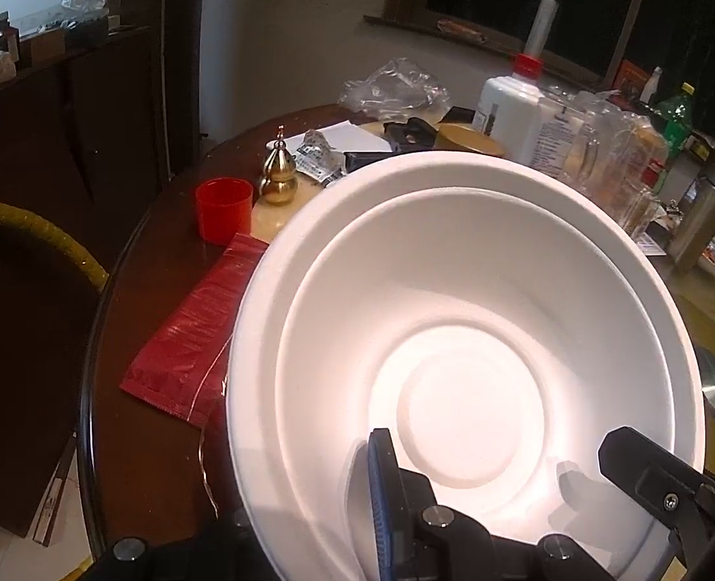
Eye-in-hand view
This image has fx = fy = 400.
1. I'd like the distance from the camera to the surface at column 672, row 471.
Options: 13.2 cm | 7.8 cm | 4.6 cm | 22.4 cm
7.8 cm
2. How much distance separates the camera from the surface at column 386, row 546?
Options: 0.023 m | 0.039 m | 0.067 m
0.067 m
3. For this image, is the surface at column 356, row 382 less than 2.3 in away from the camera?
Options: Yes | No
No
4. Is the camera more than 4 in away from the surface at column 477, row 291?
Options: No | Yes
Yes
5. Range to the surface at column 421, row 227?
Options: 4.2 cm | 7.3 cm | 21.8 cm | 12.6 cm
12.6 cm
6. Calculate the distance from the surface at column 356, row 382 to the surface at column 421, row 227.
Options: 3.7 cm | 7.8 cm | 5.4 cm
5.4 cm
